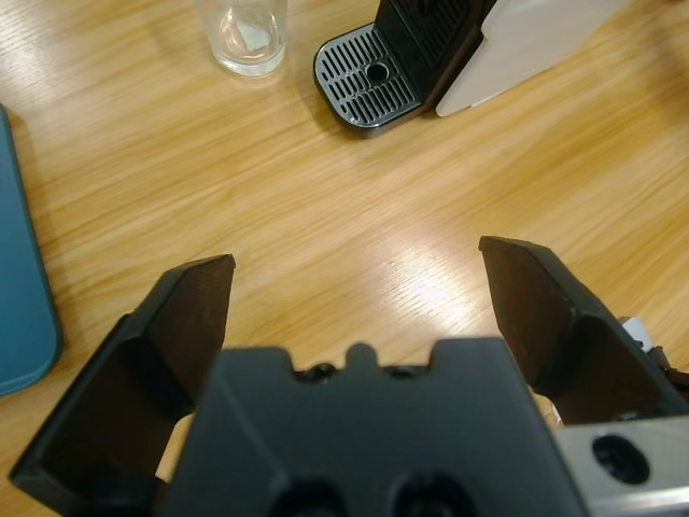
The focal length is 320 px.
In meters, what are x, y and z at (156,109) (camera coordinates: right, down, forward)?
(-0.162, -0.141, 0.263)

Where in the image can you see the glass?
[249, 37]

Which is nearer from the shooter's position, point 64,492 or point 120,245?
point 64,492

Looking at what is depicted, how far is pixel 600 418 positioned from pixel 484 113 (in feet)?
1.082

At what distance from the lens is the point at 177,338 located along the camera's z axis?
0.274 feet

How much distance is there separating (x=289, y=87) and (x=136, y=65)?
12.6cm

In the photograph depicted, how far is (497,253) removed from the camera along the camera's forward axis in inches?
4.25

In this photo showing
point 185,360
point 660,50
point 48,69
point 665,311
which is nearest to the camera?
point 185,360

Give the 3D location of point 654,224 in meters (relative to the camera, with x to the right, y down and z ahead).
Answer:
(0.340, -0.061, 0.353)

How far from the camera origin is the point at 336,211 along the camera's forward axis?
0.285 metres

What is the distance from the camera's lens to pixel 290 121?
0.932 feet

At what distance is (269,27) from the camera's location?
0.839 ft

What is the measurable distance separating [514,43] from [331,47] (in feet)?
0.471

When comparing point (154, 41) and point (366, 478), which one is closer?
point (366, 478)

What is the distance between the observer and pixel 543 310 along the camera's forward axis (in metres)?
0.084

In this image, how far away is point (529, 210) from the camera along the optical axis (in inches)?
12.73

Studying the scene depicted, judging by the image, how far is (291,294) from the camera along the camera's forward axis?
0.893ft

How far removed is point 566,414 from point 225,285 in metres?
0.111
